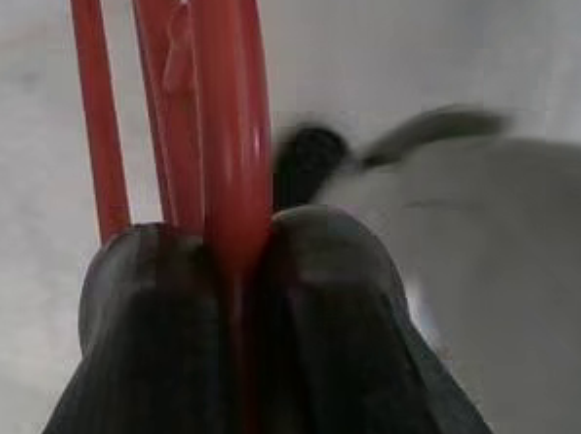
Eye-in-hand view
- How far is the point at (26,226) from where the picture was taken?
- 25.2 inches from the camera.
- Along the viewing direction, how far away is the point at (322,423)?
- Estimated at 2.5 inches.
- How long would a straight line from the point at (568,123) to the point at (322,423) be?
- About 26.6 inches apart.
- how far the point at (86,384) from the point at (293,230)
- Somewhere around 1.1 inches.
